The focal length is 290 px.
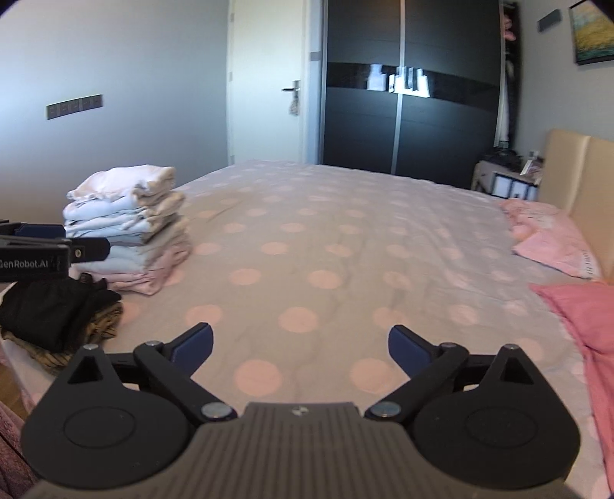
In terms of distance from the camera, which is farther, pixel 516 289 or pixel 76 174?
pixel 76 174

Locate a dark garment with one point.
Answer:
[50,311]

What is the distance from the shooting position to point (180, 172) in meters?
2.060

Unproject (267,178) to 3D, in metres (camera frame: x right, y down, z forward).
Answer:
(-0.179, -0.364, 1.278)

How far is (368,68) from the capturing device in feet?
6.181

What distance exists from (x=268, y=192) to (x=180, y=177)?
1.361 m

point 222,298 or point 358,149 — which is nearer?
point 222,298

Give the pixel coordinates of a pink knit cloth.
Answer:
(12,441)

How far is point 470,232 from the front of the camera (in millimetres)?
869

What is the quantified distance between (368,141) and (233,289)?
203.6 cm

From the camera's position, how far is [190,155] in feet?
6.915

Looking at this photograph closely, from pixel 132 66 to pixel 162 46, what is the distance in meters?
0.306

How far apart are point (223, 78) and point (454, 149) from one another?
2061mm

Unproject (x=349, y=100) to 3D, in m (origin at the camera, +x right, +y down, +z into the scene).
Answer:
(0.353, -1.283, 2.081)

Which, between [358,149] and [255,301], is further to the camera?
[358,149]

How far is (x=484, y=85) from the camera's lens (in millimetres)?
1592

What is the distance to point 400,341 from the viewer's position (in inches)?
4.41

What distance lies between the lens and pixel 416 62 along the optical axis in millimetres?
1717

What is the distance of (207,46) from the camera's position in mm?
1811
